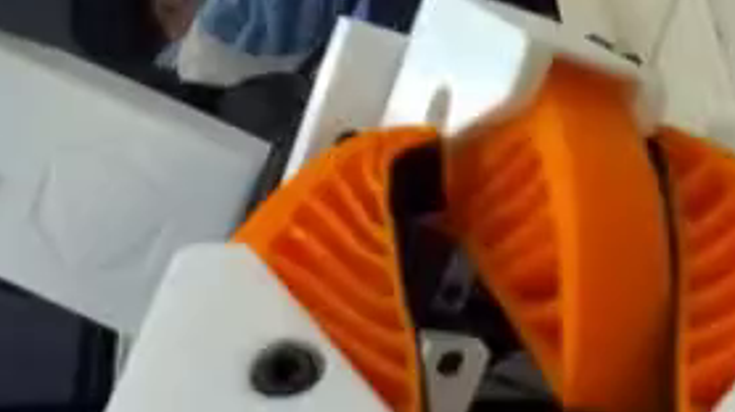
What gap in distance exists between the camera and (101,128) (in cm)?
23.5

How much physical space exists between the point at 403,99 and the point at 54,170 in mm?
92

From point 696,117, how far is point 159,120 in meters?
0.23

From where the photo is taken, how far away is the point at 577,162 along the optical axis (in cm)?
14.3

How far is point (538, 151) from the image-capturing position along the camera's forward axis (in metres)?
0.15

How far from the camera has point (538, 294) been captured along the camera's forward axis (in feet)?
0.48

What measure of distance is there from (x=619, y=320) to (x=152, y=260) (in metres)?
0.14

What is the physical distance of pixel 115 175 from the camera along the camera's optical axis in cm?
23.7

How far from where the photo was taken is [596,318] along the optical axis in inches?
5.29

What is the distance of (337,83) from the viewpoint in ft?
0.67

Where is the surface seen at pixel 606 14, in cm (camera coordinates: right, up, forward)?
(11.8, 9.4, 46.1)

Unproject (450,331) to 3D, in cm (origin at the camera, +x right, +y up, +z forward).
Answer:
(1.8, -2.7, 21.3)

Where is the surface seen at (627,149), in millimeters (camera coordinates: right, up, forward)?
(40, 9, 147)

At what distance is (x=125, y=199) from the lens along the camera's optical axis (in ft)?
0.78

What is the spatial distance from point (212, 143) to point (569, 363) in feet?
0.41

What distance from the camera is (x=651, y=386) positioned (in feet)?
0.42

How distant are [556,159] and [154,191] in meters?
0.12
